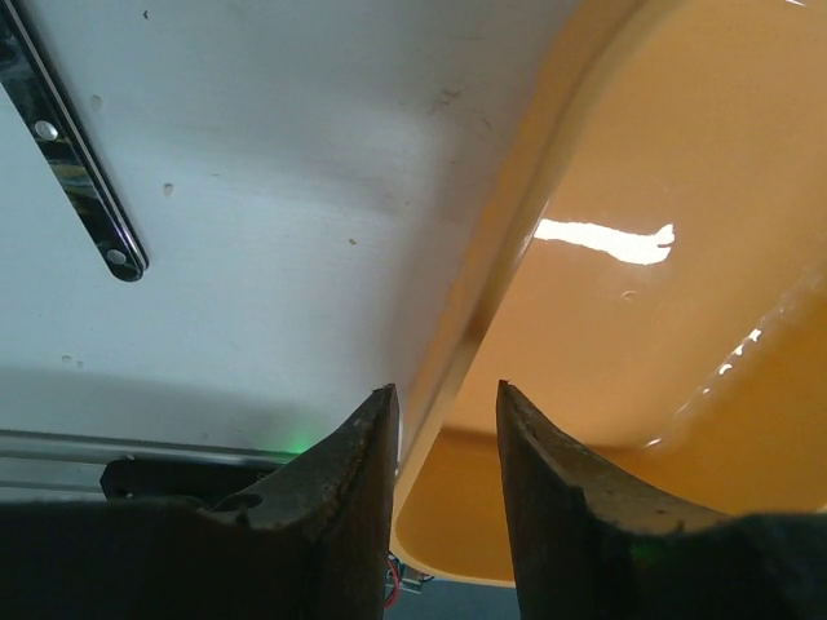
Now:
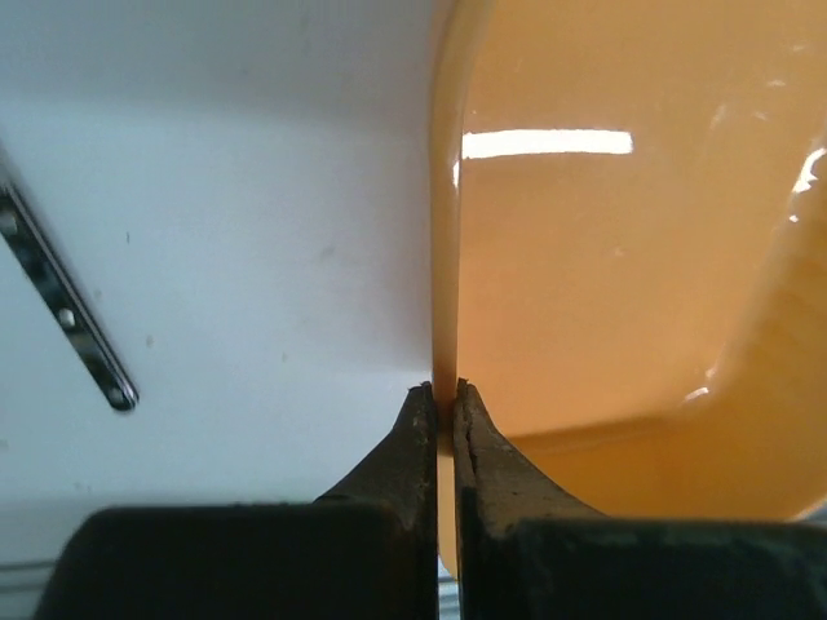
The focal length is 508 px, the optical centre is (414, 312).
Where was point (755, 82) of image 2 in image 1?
out of view
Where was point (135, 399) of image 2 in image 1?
[143, 264]
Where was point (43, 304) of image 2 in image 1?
[11, 104]
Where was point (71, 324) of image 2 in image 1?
[53, 139]
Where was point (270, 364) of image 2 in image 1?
[329, 247]
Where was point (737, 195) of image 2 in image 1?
out of view
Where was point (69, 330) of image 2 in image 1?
[50, 148]
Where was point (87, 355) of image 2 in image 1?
[77, 195]
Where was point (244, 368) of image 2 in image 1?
[293, 246]
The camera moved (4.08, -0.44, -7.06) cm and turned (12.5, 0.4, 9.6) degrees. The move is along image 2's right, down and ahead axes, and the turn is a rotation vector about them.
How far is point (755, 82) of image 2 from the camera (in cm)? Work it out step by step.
Match in image 1: out of view, so can't triangulate
Estimated depth ≈ 18.7 cm
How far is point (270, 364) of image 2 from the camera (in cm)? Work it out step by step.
Match in image 1: (329, 247)
Lens distortion: small
Without the rotation = (329, 247) rotated by (-12.5, -0.4, -9.6) degrees = (325, 373)
Parallax in x = 325 - 270 = 55 px
Pixels from centre = 325 - 414 = -89 px
Depth = (focal length * move right - pixels from centre * move ahead) / parallax = (508 * 4.08 - (-89) * (-7.06)) / 55 = (2072.64 - 628.34) / 55 = 1444.3 / 55 = 26.3 cm
